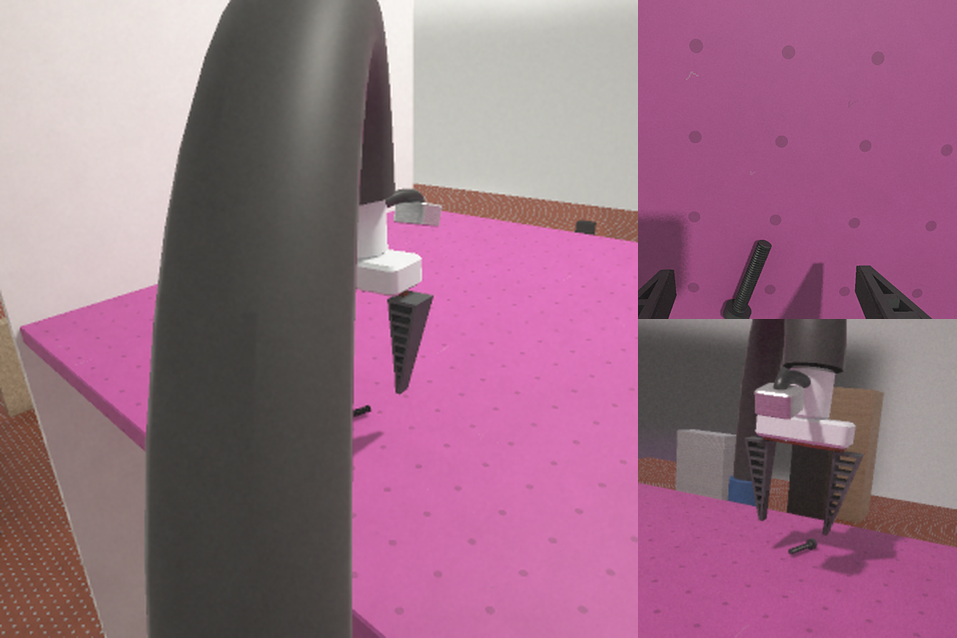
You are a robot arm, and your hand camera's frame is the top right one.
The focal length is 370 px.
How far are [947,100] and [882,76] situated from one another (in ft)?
0.12

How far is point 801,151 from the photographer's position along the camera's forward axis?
0.627ft

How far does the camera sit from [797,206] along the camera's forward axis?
199mm

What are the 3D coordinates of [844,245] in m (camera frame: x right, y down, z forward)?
(0.026, 0.048, 0.209)

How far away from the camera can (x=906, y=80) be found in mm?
188

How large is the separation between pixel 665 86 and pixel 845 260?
0.14m

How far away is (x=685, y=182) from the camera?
187 millimetres

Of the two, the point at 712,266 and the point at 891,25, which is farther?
the point at 712,266

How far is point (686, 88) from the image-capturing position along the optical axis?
0.574ft

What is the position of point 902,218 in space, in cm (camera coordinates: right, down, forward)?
(5.8, 3.3, 20.9)

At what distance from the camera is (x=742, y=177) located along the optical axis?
0.19 metres

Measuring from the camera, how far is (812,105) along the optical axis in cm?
18.5

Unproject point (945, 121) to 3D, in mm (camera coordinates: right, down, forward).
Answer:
(76, -19, 197)

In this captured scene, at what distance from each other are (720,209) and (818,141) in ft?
0.21

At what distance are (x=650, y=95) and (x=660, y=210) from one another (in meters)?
0.06

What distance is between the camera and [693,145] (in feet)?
0.60

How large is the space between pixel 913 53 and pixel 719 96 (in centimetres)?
9.7

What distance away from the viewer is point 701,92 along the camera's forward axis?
0.18 m

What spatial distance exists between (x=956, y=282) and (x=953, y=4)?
0.15 meters
